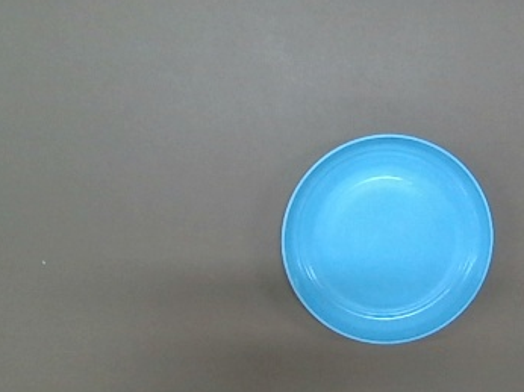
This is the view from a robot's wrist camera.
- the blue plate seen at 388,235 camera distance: 56.3 cm
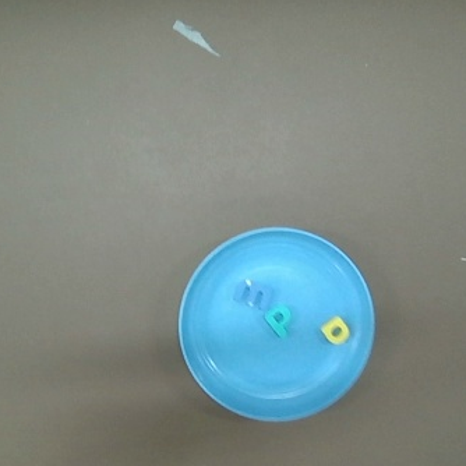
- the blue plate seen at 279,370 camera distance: 57.0 cm
